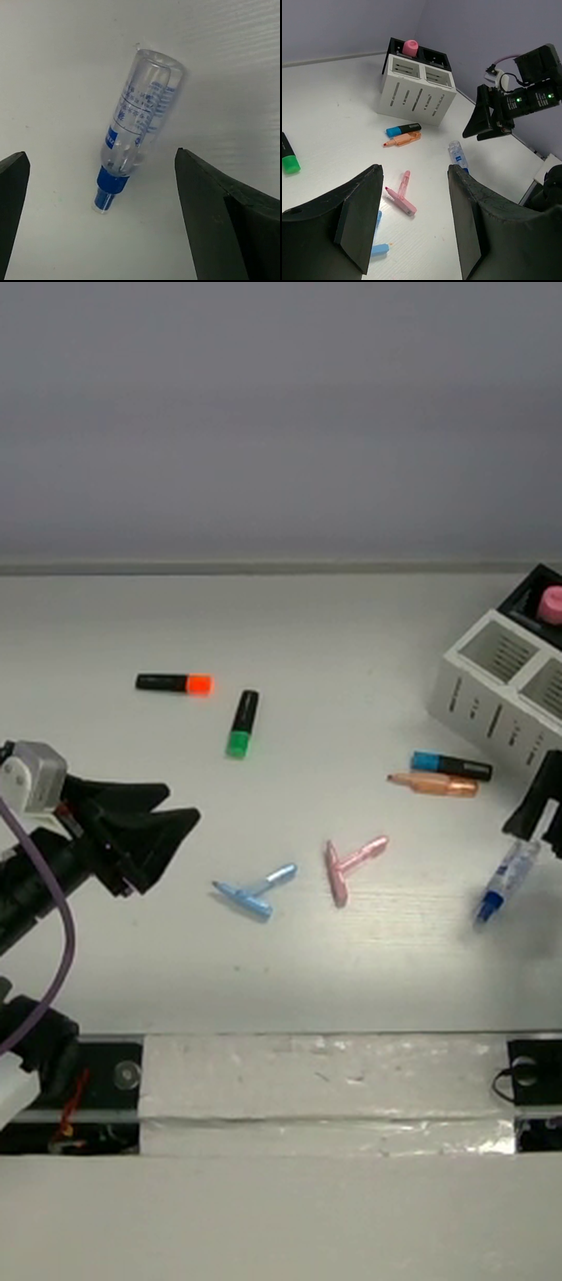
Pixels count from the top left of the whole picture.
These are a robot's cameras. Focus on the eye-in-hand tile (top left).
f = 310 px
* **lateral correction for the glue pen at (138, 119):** right
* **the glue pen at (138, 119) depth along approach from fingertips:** 4.3 centimetres
